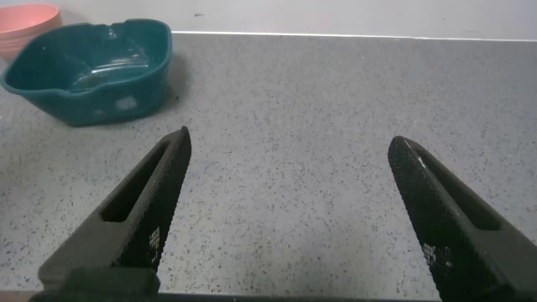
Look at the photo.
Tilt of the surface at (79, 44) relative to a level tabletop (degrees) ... 72
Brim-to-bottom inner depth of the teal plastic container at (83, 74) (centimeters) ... 6.9
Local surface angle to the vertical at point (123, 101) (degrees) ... 17
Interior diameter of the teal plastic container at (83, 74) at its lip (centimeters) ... 20.7
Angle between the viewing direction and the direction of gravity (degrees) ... 44
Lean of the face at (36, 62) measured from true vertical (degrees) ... 16
